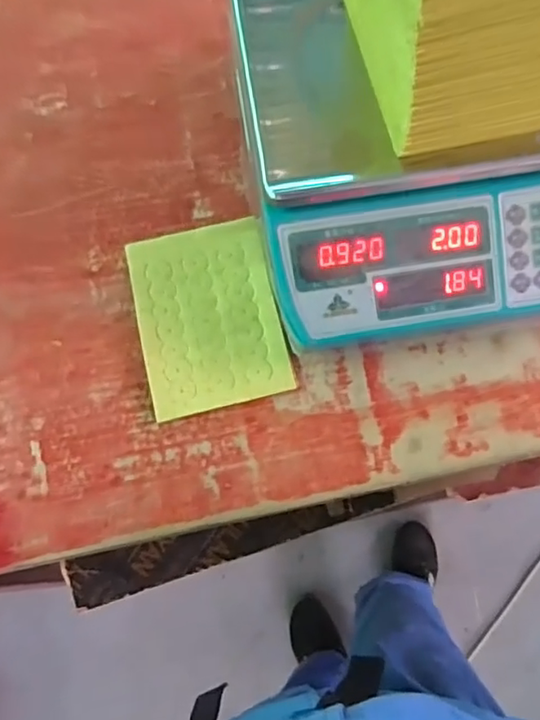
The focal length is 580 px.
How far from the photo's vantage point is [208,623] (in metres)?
1.31

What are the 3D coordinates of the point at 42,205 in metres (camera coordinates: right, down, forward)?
(-0.193, -0.134, 0.547)

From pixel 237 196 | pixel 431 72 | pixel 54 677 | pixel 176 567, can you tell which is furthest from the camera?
pixel 54 677

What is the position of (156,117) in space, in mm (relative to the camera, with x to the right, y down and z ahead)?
(-101, -224, 571)

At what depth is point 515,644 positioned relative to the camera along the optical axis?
1132 mm

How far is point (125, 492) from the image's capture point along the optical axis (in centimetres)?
46.3

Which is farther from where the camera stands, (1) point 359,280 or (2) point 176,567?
(2) point 176,567

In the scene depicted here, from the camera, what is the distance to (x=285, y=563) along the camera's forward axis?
1272 millimetres

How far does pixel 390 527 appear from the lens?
4.113ft

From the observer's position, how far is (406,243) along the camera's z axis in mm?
430

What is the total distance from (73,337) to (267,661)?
1.01 m

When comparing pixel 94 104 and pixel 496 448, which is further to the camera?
pixel 94 104

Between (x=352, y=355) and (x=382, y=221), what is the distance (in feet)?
0.36

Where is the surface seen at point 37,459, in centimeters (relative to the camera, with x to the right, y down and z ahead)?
(-17.6, 7.8, 48.0)

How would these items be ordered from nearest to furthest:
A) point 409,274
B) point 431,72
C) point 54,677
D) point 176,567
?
point 431,72 → point 409,274 → point 176,567 → point 54,677

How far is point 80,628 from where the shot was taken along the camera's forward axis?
1.28 metres

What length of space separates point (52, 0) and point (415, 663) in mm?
758

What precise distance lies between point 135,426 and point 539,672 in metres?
1.08

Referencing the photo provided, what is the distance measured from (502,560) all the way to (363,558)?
30.4cm

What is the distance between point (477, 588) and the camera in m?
1.18

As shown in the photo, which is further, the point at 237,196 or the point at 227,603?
the point at 227,603

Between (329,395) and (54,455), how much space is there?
0.22m

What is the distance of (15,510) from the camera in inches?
18.47
